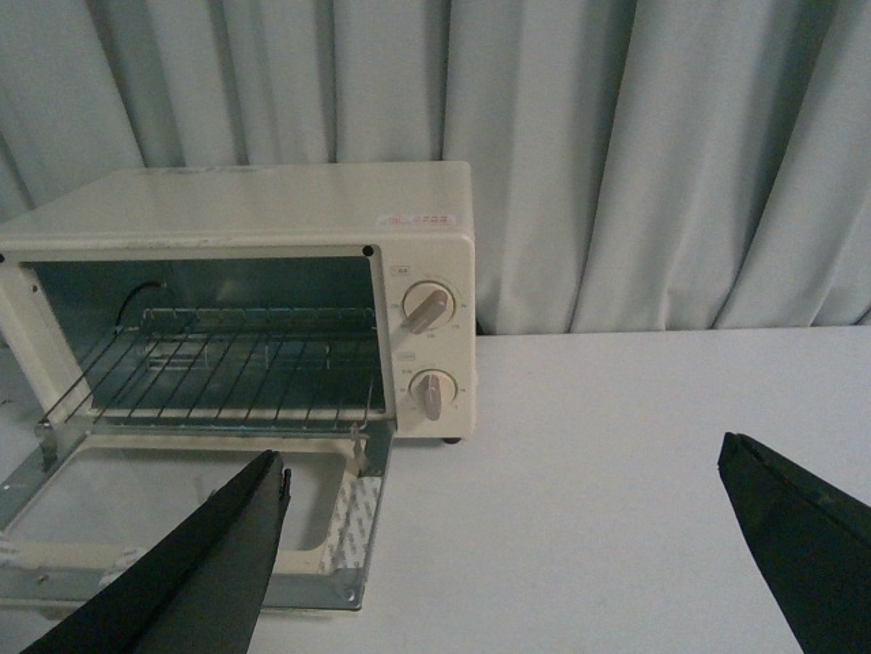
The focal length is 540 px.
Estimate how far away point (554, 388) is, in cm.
54.9
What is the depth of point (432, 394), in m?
0.41
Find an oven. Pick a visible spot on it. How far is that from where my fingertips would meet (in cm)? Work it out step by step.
Where the fingertips would meet: at (478, 455), depth: about 10.0 cm
Oven: at (200, 319), depth: about 56.6 cm
Forward = object depth - fingertip depth = 56.6 - 10.0 = 46.6 cm
Right of the fingertips: about -25.5 cm
Down from the fingertips: about -3.7 cm
Total distance = sqrt(forward^2 + right^2 + down^2) = sqrt(46.6^2 + (-25.5)^2 + (-3.7)^2) = 53.2 cm
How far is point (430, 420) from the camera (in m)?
0.43
